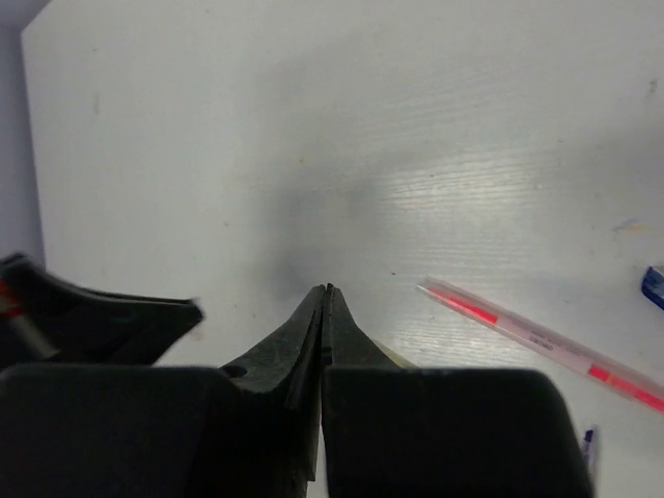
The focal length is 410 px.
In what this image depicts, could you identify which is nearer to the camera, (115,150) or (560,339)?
(560,339)

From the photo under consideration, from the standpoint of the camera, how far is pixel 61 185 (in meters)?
0.608

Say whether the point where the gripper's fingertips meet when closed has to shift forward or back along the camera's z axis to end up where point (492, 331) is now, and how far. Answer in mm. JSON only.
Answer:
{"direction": "forward", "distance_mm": 87}

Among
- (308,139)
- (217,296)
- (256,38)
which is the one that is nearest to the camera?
(308,139)

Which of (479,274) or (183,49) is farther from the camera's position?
(183,49)

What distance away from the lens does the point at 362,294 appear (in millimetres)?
290

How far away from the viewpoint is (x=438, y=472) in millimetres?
29

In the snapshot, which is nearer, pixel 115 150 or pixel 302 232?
pixel 302 232

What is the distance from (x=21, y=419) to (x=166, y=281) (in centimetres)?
44.9

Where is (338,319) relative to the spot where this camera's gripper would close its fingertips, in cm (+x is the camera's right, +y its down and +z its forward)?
(0.5, 0.1, -4.0)

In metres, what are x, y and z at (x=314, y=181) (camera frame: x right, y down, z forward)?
(-0.019, -0.050, 0.308)

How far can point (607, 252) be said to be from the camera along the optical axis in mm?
199

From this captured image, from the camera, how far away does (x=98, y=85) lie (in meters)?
0.512

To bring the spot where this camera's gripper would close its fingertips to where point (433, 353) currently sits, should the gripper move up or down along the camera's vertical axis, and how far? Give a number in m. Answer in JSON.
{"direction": "down", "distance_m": 0.049}

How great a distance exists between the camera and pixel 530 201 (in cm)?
21.8

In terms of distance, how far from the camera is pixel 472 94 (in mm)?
232

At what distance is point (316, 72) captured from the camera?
298 mm

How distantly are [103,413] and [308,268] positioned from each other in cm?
28.7

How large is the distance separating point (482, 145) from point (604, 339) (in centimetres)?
11.9

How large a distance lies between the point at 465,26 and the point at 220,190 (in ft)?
0.805

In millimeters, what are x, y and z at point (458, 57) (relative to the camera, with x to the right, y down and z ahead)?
(68, -110, 235)

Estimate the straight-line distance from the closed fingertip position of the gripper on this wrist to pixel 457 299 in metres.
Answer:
0.124

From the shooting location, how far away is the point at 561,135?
20.7 cm

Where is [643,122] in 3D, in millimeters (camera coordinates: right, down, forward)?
(140, -57, 186)

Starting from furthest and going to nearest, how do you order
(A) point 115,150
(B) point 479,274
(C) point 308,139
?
(A) point 115,150, (C) point 308,139, (B) point 479,274

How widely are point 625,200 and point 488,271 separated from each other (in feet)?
0.247

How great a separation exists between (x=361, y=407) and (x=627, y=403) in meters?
0.226
